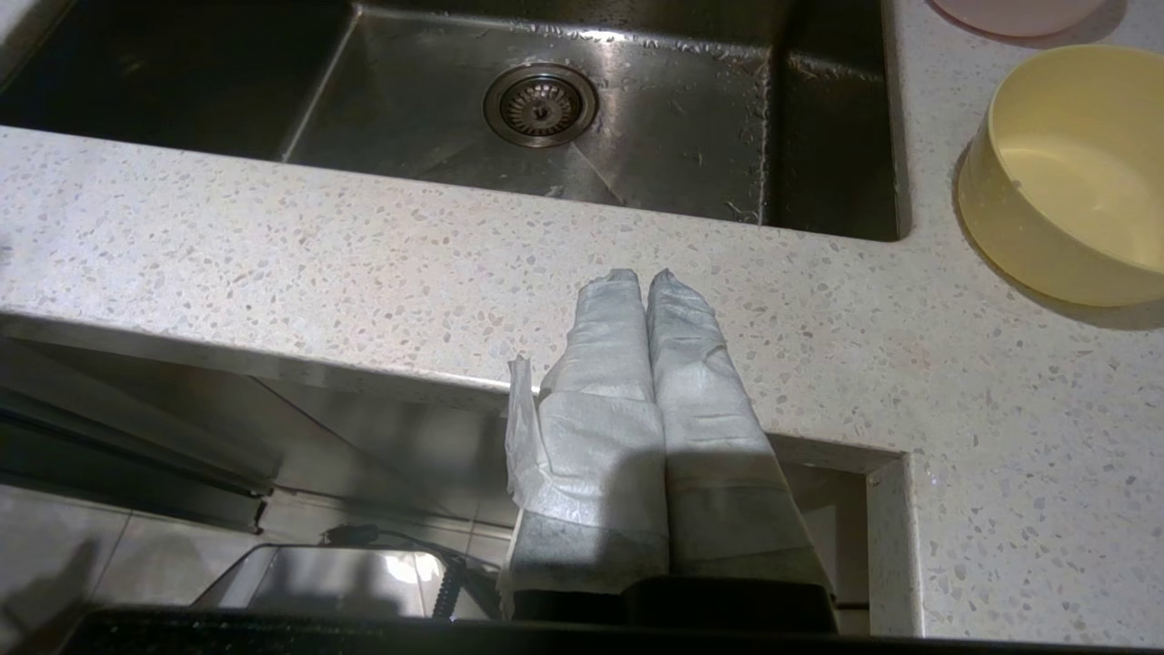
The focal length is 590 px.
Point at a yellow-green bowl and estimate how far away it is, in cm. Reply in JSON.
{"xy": [1063, 172], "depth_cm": 27.9}
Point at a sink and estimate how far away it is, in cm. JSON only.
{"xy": [637, 137], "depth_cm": 58.7}
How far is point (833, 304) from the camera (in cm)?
25.2
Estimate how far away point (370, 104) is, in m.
0.610
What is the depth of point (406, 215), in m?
0.282
